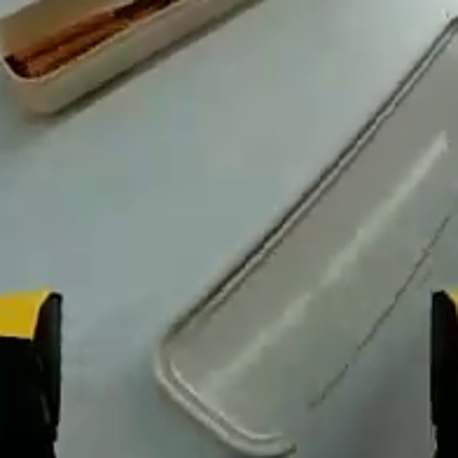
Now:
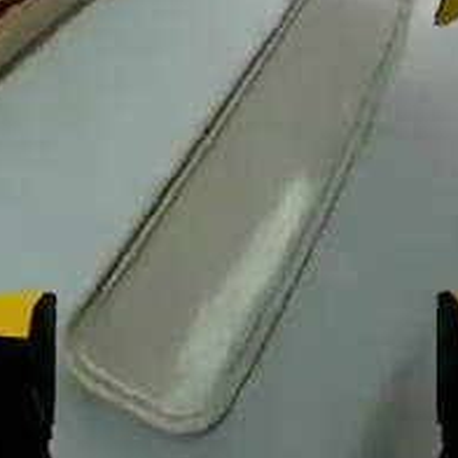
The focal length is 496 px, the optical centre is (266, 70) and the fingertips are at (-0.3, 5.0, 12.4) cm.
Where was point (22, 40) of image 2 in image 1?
[153, 46]
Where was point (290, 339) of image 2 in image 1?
[372, 380]
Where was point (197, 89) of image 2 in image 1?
[320, 131]
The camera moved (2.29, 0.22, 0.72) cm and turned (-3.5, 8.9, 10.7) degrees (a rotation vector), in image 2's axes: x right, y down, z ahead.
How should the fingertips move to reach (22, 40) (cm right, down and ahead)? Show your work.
In image 1: (153, 46)
Lens distortion: too large to triangulate
Depth by eye ≈ 21.0 cm
Right of the camera ≈ -11.3 cm
Down from the camera ≈ -1.4 cm
From the fingertips = (right, down, depth) − fingertips = (-11.3, -1.4, 21.0) − (-0.3, 5.0, 12.4) = (-11.0, -6.4, 8.6) cm
Between the fingers? no
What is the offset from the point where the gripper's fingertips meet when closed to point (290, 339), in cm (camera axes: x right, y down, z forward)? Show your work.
In image 1: (372, 380)
Lens distortion: too large to triangulate
Depth by eye ≈ 14.0 cm
Right of the camera ≈ 0.8 cm
Down from the camera ≈ 8.5 cm
From the fingertips = (right, down, depth) − fingertips = (0.8, 8.5, 14.0) − (-0.3, 5.0, 12.4) = (1.1, 3.5, 1.6) cm
Between the fingers? no
